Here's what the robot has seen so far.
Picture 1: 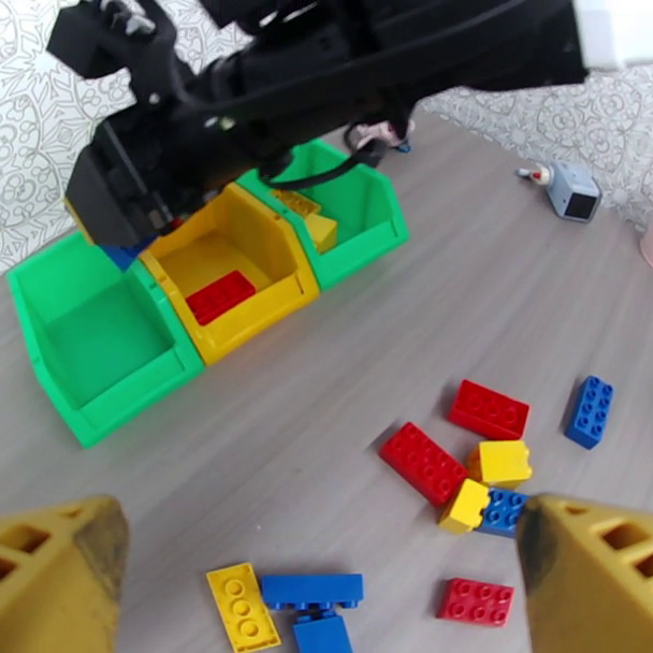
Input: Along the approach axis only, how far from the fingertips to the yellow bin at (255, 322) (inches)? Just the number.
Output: 10.4
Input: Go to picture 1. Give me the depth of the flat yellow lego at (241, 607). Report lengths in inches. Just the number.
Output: 9.8
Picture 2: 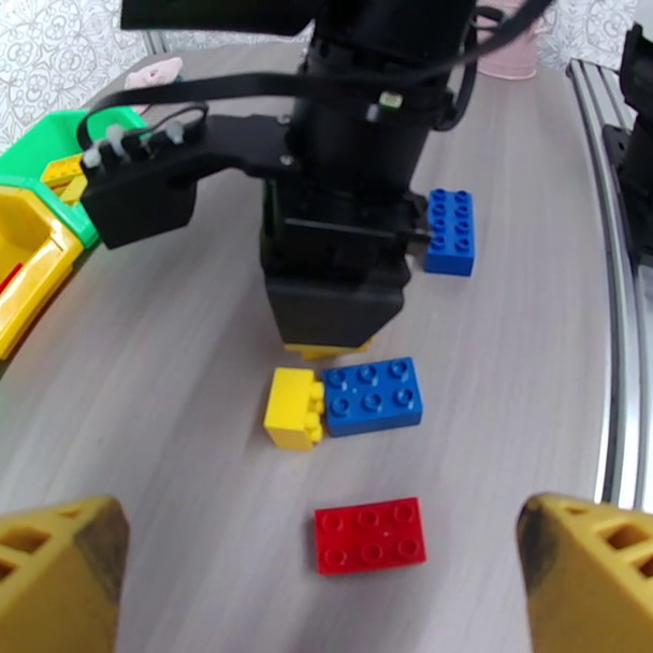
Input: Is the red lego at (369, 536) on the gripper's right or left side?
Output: right
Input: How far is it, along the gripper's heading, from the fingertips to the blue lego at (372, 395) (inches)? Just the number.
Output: 4.6
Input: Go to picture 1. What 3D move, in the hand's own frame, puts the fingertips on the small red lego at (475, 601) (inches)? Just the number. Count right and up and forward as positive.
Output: (+4.3, -7.9, +2.5)
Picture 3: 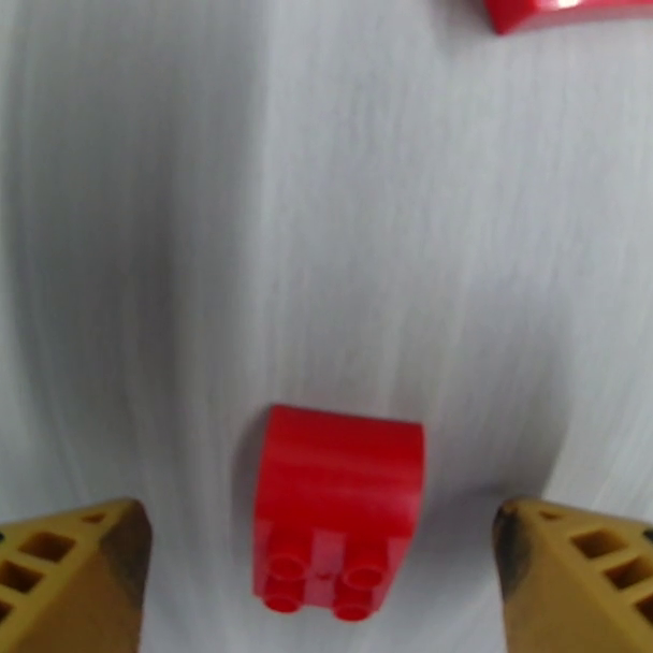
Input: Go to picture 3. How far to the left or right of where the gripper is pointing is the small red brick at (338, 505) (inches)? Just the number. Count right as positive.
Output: +0.1
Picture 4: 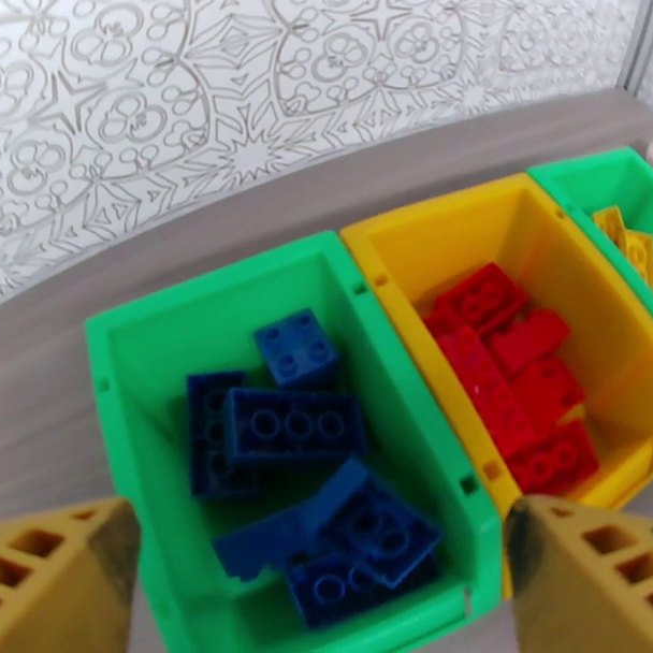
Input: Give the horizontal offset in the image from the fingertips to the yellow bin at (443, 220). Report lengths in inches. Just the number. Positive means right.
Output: +2.5
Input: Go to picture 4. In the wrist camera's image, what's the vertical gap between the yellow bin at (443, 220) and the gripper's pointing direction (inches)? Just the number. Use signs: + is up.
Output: +1.1
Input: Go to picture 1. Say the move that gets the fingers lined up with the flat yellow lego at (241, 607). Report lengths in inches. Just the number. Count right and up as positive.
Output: (-2.0, -8.2)
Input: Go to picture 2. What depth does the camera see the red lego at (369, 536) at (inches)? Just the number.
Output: 7.0
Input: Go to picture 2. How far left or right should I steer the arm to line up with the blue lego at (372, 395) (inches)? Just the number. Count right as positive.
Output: +1.1
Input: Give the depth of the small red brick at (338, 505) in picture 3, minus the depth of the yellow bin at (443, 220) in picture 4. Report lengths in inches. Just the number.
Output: -5.4
